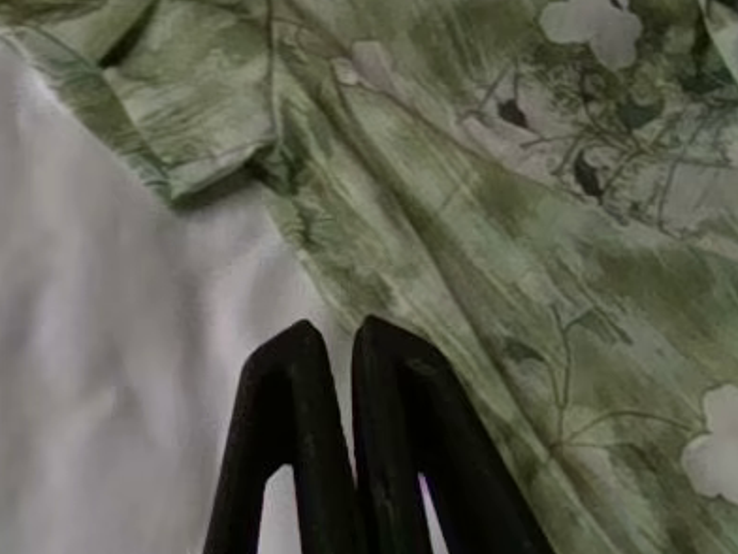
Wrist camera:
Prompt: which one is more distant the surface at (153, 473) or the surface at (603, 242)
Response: surface at (603, 242)

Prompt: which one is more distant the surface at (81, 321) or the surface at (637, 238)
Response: surface at (637, 238)

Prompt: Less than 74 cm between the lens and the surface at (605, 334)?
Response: Yes.

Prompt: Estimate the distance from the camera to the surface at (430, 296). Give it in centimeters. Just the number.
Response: 46.4

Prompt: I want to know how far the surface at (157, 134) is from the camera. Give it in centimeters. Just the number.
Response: 48.9

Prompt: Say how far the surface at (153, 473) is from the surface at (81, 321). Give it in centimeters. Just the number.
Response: 6.5

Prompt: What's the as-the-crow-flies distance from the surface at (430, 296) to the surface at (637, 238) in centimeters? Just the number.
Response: 9.1

